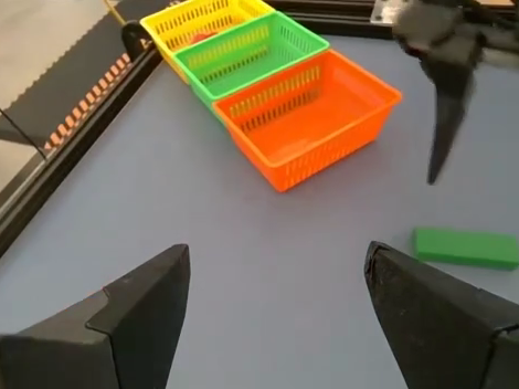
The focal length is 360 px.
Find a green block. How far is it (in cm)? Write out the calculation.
Position in the image: (464, 248)
Edge pixels: (465, 264), (469, 231)
Span in pixels = √((469 - 465)² + (264 - 231)²) = 33 px
Physical span ≈ 2.7 cm
Distance from the camera = focal length · physical span / span in pixels = 360 · 2.7 / 33 = 29.5 cm
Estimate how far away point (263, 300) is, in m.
0.291
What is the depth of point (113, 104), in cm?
45.3
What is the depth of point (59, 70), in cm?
214.2
